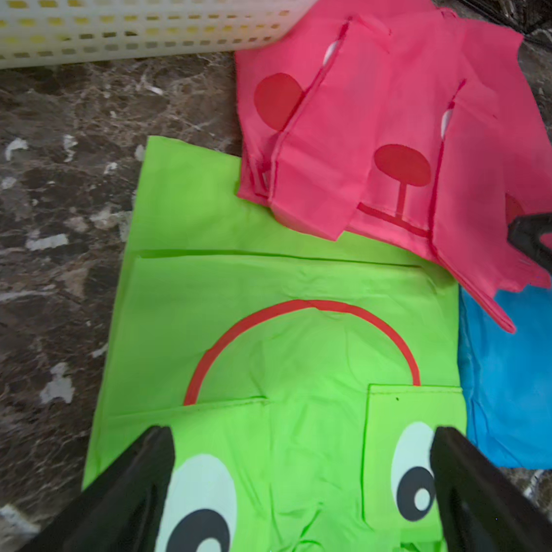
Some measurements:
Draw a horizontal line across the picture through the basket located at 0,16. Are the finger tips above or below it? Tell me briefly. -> The finger tips appear below the basket located at 0,16 in the picture.
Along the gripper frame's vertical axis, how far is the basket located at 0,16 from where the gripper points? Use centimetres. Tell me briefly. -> The gripper should go 11.1 centimetres up.
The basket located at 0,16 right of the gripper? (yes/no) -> no
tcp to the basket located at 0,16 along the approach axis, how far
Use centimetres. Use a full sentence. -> In the pointing direction, the distance still to close between the jaws and the basket located at 0,16 is 10.7 centimetres.
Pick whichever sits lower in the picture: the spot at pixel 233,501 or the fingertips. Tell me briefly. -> In the picture, the spot at pixel 233,501 appears lower than the fingertips.
